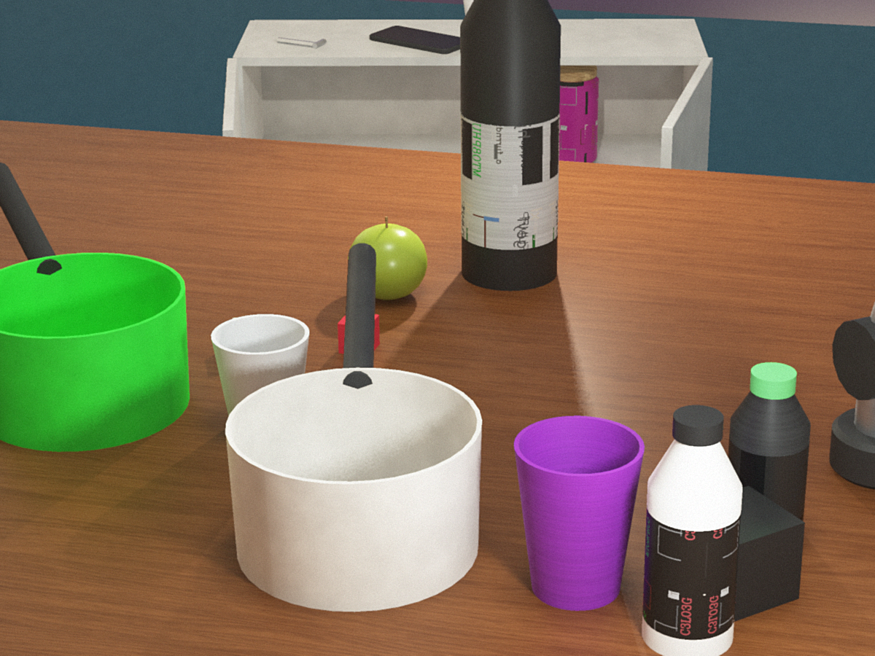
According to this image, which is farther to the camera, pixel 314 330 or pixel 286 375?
pixel 314 330

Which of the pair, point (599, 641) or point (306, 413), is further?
point (306, 413)

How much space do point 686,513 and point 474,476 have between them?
6.72 inches

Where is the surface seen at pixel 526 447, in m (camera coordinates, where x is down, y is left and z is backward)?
(0.077, -0.057, -1.217)

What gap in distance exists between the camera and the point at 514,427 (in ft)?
4.762

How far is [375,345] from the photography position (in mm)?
1586

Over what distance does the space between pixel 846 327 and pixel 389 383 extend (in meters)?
0.327

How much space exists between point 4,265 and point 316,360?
37.4cm

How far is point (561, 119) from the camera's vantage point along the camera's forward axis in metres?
2.809

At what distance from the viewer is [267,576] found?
1230 mm

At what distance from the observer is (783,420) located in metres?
1.246

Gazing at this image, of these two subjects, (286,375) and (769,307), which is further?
(769,307)

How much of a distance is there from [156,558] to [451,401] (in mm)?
228

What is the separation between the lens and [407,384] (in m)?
1.323

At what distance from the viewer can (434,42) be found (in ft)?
9.099

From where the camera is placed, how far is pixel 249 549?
1.239m

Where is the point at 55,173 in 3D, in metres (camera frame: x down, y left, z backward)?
(-0.165, 0.406, -2.007)
